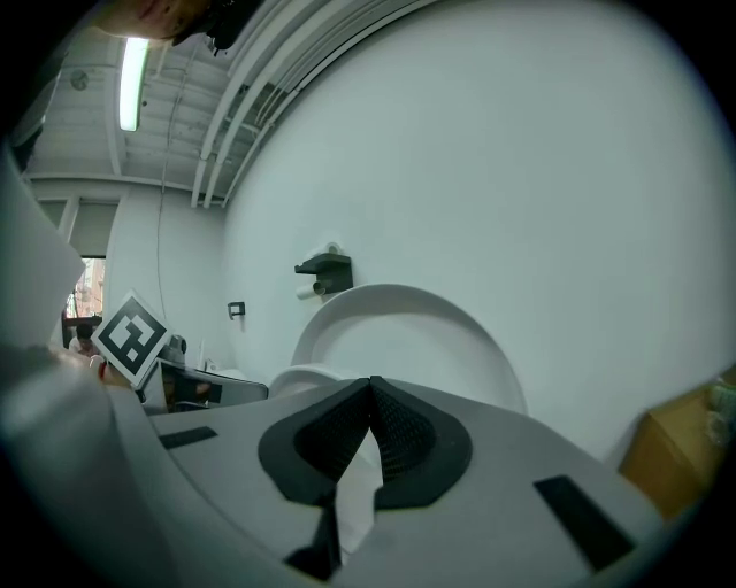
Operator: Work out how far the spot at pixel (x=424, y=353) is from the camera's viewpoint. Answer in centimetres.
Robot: 18.5 cm
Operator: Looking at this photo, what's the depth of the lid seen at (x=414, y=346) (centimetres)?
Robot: 19.5 cm
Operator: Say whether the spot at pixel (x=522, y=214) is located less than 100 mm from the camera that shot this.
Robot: Nope
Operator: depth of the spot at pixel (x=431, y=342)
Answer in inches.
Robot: 7.2 in
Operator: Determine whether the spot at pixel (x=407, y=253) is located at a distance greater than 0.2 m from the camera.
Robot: Yep
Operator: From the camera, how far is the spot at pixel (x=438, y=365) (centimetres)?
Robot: 17.2 cm
